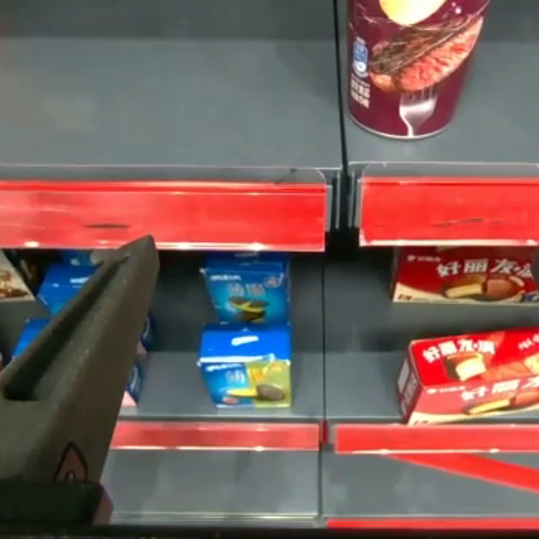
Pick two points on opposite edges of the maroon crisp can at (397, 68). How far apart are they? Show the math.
True span ~ 6.3 cm
Endpoints: (348, 67), (465, 70)
Apparent span = sqrt((465 - 348)**2 + (70 - 67)**2) = 117 px
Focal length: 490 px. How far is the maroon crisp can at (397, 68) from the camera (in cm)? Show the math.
Distance = focal length * true span / apparent span = 490 * 6.3 / 117 = 26.4 cm
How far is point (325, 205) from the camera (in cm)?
27.8
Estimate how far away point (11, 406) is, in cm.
7.4
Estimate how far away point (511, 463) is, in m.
0.917
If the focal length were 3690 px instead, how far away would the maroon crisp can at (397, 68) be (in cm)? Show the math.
Distance = focal length * true span / apparent span = 3690 * 6.3 / 117 = 198.7 cm
